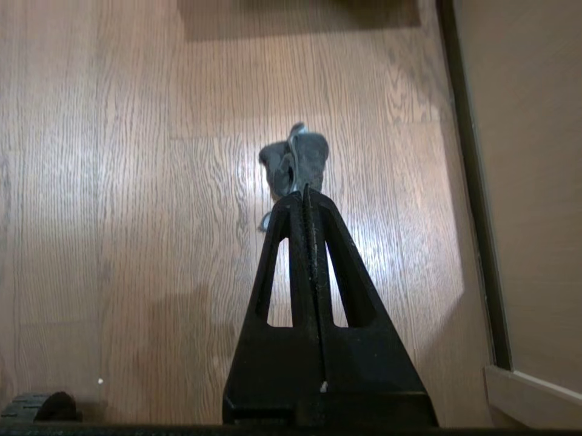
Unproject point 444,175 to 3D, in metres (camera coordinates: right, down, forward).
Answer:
(0.260, -0.072, 0.679)

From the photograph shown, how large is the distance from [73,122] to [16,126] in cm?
10.0

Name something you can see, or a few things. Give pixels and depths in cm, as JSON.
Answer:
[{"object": "cloth", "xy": [301, 158], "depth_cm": 61.1}]

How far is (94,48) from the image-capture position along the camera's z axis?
27.19 inches

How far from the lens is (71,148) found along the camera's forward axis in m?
0.657

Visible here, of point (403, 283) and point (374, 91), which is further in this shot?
point (374, 91)

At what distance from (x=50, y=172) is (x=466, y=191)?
706 mm

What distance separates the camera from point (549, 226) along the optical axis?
486mm

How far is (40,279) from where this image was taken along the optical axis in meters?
0.617

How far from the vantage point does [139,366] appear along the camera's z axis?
603 millimetres

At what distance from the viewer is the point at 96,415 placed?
582mm

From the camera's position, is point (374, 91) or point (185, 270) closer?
point (185, 270)

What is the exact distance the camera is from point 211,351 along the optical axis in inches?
24.13

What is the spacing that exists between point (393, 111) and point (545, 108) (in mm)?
262

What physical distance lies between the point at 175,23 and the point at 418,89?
0.457 metres

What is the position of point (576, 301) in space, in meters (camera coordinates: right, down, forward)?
(0.319, 0.094, 0.452)

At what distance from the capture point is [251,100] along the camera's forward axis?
0.688 meters

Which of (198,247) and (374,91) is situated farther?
(374,91)
